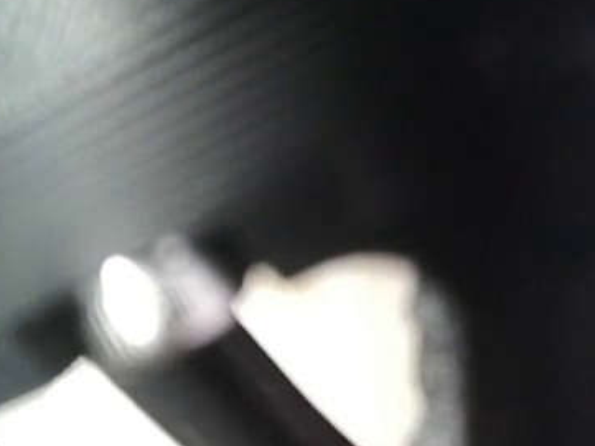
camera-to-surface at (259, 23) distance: 0.03 m
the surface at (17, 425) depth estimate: 0.17 m
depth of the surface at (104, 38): 0.03 m
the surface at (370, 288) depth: 0.16 m
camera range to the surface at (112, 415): 0.17 m
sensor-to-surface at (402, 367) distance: 0.16 m
